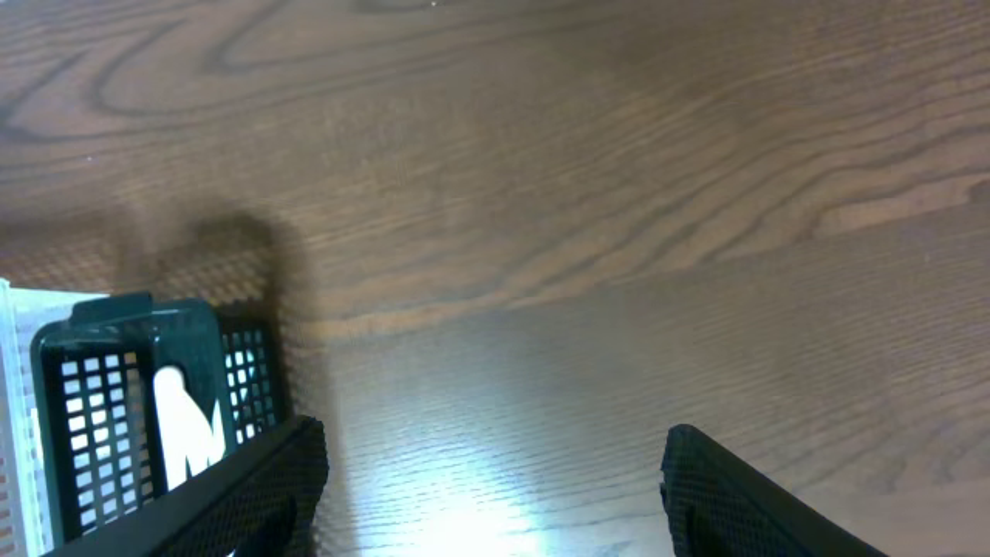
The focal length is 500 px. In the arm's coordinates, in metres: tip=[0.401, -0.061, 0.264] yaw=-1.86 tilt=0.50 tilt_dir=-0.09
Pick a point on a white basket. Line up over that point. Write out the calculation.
White basket: pixel (33, 308)
Going straight down, the gripper lands at: (532, 345)
Offset right in the picture ≈ -0.333 m
Offset up in the picture ≈ 0.025 m
Picture right, in the arm's axes = (cos(yaw), sin(yaw)) = (cos(-1.86), sin(-1.86)) = (-0.285, -0.958)
Picture up, in the arm's axes = (-sin(yaw), cos(yaw)) = (0.958, -0.285)
Move = offset right · picture right + offset up · picture up = -0.333 · (-0.285, -0.958) + 0.025 · (0.958, -0.285) = (0.119, 0.312) m
Goal = tip + move = (0.401, -0.061) + (0.119, 0.312) = (0.520, 0.251) m
Distance to move = √(0.119² + 0.312²) = 0.334 m
Lined up already (within 0.02 m)? 0.334 ≥ 0.02, so no
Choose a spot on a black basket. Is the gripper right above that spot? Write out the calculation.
Black basket: pixel (101, 350)
Going straight down, the gripper lands at: (532, 345)
Offset right in the picture ≈ -0.307 m
Offset up in the picture ≈ -0.005 m
Picture right, in the arm's axes = (cos(yaw), sin(yaw)) = (cos(-1.86), sin(-1.86)) = (-0.285, -0.958)
Picture up, in the arm's axes = (-sin(yaw), cos(yaw)) = (0.958, -0.285)
Move = offset right · picture right + offset up · picture up = -0.307 · (-0.285, -0.958) + (-0.005) · (0.958, -0.285) = (0.083, 0.296) m
Goal = tip + move = (0.401, -0.061) + (0.083, 0.296) = (0.484, 0.235) m
Distance to move = √(0.083² + 0.296²) = 0.307 m
Lined up (within 0.02 m)? 0.307 ≥ 0.02, so no
